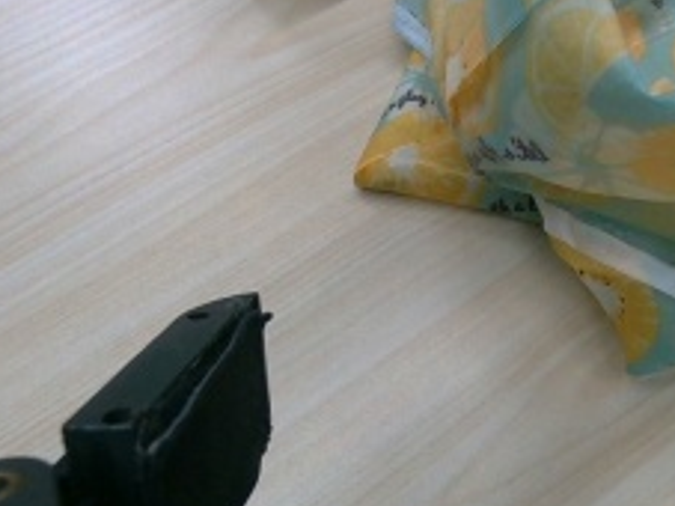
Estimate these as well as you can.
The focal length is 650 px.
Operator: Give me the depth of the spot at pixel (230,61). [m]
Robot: About 0.256 metres
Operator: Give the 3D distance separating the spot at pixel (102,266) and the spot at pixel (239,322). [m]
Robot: About 0.136 metres
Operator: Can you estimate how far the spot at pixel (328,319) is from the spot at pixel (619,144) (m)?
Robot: About 0.102 metres
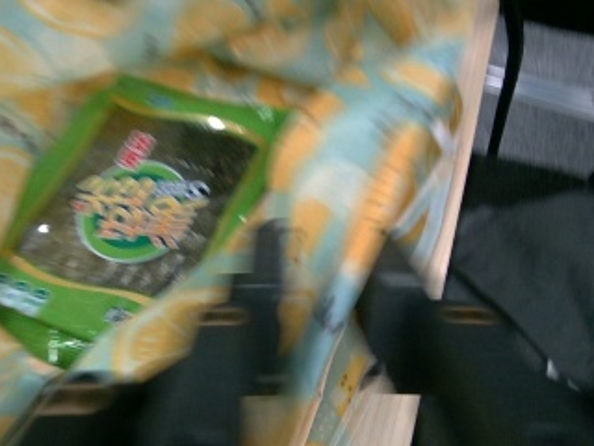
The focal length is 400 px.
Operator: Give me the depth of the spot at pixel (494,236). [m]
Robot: About 0.276 metres
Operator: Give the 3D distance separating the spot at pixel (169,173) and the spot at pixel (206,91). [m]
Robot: About 0.050 metres
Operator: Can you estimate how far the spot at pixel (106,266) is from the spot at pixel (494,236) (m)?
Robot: About 0.240 metres
